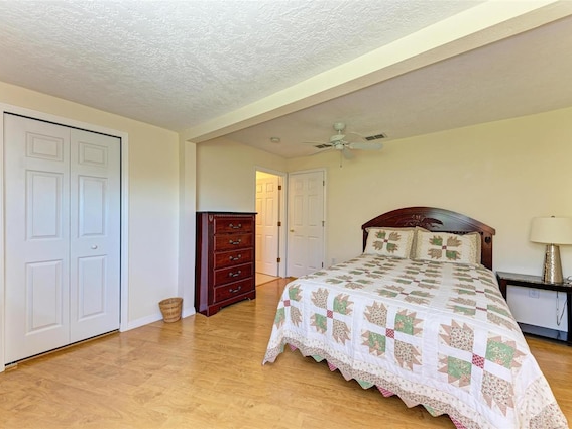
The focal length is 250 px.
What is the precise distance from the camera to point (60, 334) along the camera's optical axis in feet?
7.96

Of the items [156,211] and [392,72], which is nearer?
[392,72]

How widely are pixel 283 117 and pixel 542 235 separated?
2888 millimetres

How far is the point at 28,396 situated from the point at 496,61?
3999 millimetres

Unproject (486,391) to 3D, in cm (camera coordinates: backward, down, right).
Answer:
(-125, 91, 104)

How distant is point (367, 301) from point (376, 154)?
270 cm

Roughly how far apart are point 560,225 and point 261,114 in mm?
2970

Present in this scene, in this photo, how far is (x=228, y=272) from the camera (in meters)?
3.46

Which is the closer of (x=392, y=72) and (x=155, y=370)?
(x=392, y=72)

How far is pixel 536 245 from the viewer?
263 cm

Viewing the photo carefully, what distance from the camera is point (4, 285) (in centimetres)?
215

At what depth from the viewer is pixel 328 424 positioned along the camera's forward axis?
1.49m

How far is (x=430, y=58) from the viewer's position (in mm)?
1422

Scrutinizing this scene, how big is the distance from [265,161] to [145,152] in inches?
78.6

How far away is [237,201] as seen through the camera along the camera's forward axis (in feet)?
13.3

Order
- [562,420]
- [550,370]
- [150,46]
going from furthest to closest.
[550,370] → [150,46] → [562,420]

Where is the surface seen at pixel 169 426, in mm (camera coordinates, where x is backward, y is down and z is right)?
(-1509, 1237, -673)

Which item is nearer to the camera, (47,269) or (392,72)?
(392,72)

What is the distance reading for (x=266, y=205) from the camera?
5.15m

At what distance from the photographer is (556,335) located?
239 cm

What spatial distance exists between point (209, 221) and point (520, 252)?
12.0 ft

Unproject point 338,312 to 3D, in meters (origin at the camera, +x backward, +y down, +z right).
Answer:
(-1.85, 0.72, 0.39)

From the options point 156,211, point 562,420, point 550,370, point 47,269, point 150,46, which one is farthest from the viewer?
point 156,211
